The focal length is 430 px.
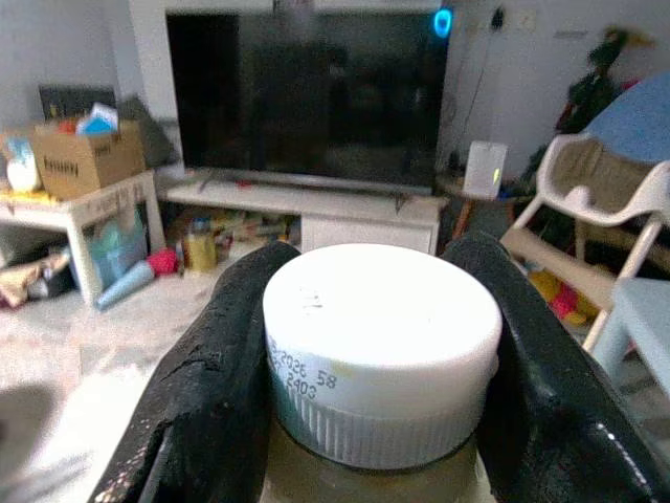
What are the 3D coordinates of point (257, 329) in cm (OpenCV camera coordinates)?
(-1.2, 1.3, 6.6)

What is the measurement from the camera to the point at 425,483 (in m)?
0.065

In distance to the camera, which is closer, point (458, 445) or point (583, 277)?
point (458, 445)

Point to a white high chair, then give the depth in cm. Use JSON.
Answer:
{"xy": [603, 205], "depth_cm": 108.0}

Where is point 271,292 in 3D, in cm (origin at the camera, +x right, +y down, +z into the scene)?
(-1.0, 0.8, 6.7)

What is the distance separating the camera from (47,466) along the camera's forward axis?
0.944 metres

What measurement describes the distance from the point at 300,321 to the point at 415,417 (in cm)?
2.0

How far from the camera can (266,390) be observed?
6.3cm

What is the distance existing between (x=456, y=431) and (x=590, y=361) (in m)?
0.022

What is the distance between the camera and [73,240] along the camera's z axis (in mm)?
1383

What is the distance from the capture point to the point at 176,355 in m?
0.063

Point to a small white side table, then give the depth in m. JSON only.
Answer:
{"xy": [73, 225], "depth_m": 1.363}

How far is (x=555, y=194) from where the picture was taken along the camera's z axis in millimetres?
1169

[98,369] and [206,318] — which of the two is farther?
[98,369]

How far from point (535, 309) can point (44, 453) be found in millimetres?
1231

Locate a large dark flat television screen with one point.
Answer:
(304, 99)

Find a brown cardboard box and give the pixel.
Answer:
(79, 157)

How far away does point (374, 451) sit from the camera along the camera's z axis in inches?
2.38

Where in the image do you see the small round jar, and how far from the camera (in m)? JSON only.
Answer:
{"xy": [382, 351], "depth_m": 0.056}

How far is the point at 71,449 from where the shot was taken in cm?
97.9
